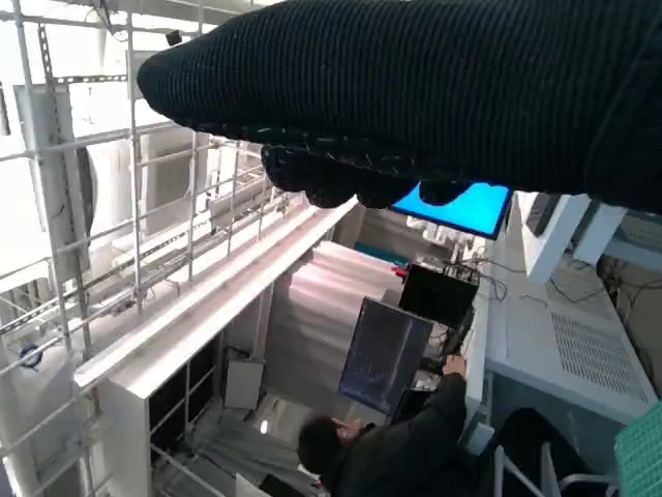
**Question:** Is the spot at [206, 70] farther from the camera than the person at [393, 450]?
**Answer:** Nope.

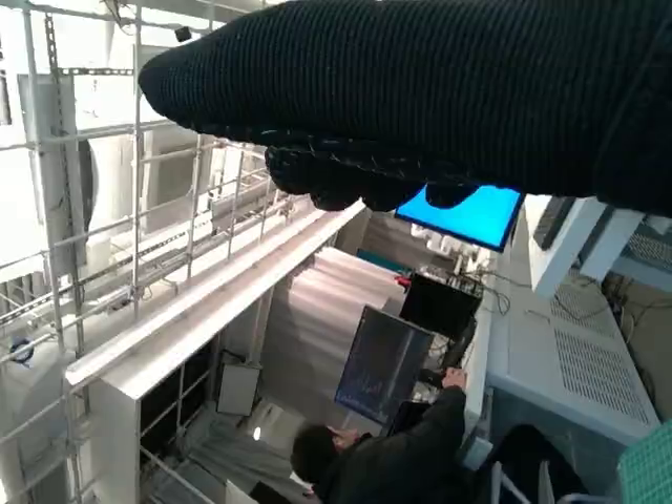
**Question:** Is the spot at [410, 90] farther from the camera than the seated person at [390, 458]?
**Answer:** Nope.

